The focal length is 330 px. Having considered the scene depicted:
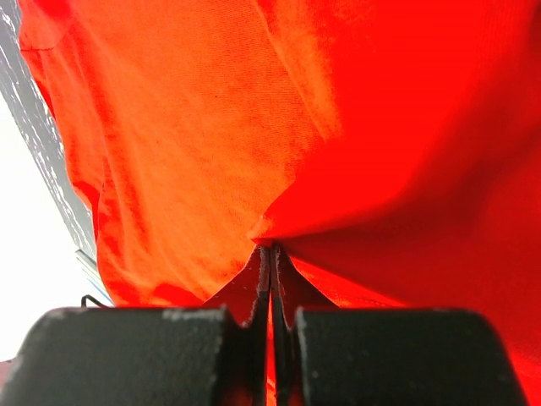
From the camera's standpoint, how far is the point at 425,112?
0.104 meters

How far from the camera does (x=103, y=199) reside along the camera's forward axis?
33.6 centimetres

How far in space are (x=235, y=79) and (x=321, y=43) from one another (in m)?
0.056

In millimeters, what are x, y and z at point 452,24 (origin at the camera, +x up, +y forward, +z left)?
(50, 90, -49)

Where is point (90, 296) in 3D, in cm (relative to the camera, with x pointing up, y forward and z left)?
(-20.4, 74.4, 41.5)

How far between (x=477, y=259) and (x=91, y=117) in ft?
0.985

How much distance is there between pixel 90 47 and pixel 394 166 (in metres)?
0.233

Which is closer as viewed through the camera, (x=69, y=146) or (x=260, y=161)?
(x=260, y=161)

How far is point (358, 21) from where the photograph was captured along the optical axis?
10.5cm

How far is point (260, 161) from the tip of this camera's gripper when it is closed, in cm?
4.8

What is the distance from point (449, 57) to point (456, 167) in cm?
3.4

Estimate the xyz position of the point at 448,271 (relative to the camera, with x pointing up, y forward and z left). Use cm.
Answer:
(-2.5, 12.4, -6.6)

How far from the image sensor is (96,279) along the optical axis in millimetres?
677

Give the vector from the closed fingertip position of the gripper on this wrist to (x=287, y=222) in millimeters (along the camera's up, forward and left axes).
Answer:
(12, -2, -8)

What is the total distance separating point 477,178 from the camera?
0.343 ft

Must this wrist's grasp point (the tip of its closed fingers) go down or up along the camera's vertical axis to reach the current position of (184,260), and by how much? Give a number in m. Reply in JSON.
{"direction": "down", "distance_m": 0.026}

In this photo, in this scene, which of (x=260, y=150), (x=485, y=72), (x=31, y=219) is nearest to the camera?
(x=485, y=72)

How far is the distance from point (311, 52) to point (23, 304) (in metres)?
0.810

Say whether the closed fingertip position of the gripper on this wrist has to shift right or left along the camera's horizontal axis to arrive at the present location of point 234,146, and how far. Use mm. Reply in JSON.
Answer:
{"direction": "left", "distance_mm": 19}

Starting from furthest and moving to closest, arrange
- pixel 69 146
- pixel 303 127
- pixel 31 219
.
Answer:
pixel 31 219
pixel 69 146
pixel 303 127

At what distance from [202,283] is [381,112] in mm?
211

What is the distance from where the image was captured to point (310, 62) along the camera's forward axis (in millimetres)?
122

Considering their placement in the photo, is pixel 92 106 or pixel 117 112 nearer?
pixel 117 112

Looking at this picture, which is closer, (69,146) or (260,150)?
(260,150)

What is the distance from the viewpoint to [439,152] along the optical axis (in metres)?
0.106

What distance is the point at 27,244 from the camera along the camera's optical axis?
25.75 inches

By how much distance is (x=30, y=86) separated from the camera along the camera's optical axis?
15.98 inches
